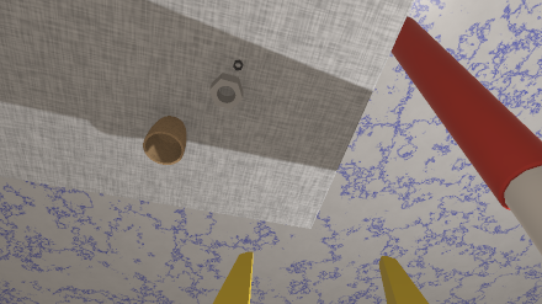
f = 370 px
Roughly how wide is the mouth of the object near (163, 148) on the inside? 4.0 cm
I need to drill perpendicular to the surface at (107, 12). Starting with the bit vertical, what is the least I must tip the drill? 0°
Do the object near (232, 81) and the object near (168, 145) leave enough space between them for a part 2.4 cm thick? Yes
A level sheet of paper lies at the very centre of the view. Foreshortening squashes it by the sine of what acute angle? 56°
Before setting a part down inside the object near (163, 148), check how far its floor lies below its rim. 3.7 cm
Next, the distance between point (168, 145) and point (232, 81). 11.9 cm
